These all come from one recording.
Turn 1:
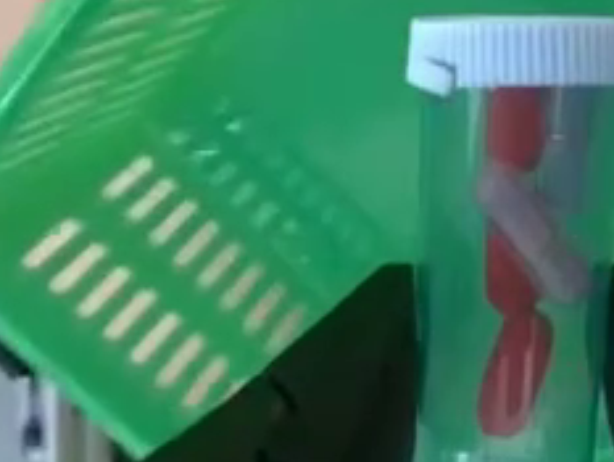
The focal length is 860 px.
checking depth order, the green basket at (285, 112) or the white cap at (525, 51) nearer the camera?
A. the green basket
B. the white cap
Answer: B
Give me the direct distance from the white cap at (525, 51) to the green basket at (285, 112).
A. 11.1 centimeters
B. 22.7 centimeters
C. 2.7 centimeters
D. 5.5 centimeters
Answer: A
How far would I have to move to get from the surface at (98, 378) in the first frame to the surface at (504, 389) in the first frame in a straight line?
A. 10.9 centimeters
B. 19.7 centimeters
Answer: A
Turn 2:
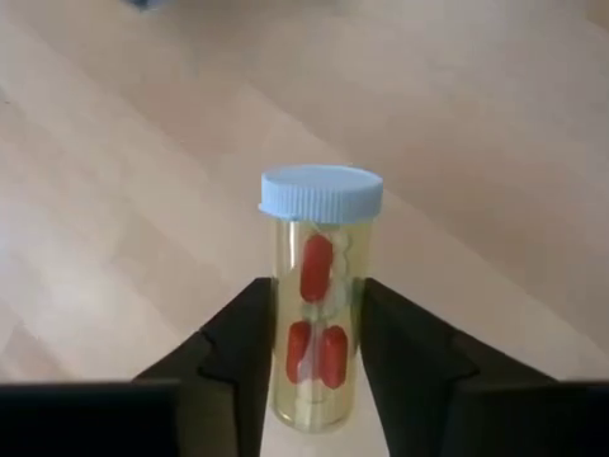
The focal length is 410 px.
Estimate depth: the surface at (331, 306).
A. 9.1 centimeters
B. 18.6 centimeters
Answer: A
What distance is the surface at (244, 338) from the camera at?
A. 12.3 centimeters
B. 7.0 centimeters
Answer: B
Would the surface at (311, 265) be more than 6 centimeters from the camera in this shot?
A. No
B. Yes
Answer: B
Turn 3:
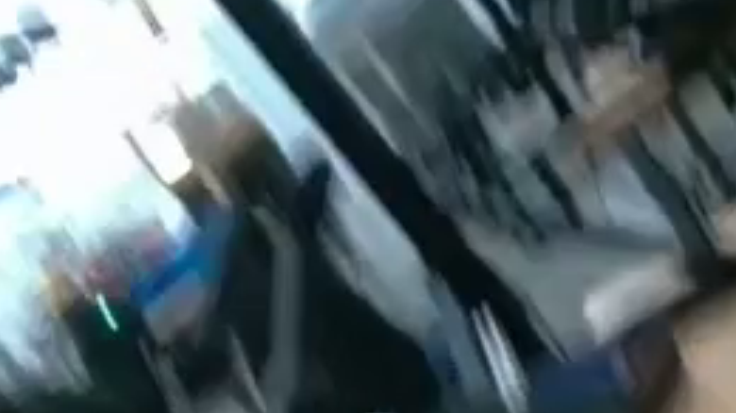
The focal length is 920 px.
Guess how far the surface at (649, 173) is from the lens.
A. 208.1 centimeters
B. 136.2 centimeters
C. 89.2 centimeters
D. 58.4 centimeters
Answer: A
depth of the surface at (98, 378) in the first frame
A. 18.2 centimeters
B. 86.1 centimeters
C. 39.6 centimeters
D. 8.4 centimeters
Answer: A
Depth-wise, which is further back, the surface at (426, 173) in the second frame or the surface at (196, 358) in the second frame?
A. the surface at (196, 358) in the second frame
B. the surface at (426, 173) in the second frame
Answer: B
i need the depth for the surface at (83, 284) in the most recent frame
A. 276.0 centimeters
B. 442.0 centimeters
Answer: B
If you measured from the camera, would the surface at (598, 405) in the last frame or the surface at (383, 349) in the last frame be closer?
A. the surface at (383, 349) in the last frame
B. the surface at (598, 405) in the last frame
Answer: B
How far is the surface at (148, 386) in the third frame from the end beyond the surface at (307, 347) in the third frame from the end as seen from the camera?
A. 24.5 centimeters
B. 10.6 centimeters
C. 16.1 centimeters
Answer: B
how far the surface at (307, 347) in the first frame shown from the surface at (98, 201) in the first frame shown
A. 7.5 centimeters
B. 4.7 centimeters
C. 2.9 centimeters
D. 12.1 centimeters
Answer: D
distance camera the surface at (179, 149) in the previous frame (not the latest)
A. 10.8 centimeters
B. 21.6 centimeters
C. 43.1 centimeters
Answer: B
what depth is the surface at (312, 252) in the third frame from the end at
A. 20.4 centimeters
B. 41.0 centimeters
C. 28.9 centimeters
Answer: A
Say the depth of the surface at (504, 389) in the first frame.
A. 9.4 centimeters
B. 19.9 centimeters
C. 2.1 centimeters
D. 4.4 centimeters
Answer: A
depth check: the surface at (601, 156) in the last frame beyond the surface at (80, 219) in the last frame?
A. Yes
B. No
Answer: B
